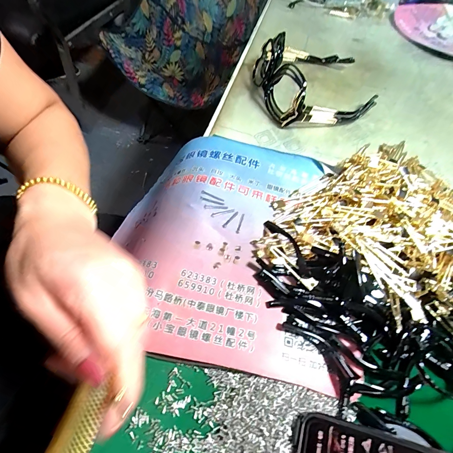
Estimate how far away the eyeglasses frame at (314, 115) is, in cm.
40.7
